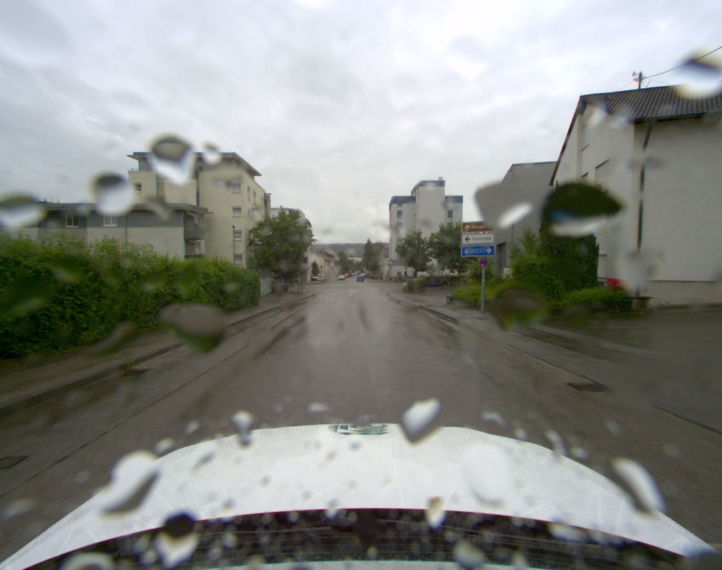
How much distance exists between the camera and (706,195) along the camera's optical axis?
44.7 ft

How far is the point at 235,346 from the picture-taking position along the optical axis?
355 inches

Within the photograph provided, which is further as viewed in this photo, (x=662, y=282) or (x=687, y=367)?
(x=662, y=282)

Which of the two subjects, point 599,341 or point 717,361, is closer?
point 717,361

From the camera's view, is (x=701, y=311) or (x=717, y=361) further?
(x=701, y=311)

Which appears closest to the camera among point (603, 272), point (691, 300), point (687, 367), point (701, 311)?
point (687, 367)

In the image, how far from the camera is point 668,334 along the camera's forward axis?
9.17m

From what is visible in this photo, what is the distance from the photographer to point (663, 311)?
14.2 m

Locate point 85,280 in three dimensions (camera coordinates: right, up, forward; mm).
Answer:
(-6213, 101, 8165)

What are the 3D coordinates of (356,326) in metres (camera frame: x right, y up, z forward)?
(-0.18, -1.39, 12.47)

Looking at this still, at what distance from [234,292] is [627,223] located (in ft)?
56.3

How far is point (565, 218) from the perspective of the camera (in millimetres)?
15433

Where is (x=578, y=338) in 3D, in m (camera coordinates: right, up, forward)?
(5.45, -1.32, 9.45)

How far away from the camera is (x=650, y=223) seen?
553 inches

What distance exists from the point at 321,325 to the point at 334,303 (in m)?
13.1

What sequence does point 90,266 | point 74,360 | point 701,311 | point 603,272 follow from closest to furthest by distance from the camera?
point 74,360 → point 90,266 → point 701,311 → point 603,272

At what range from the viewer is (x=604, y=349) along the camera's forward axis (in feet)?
25.9

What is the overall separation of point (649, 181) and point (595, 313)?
544 centimetres

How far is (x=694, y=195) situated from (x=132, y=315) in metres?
19.2

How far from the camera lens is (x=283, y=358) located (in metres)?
7.55

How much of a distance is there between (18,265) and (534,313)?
1487 cm

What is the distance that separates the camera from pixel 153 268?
38.2 ft

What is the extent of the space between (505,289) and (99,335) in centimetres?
1654
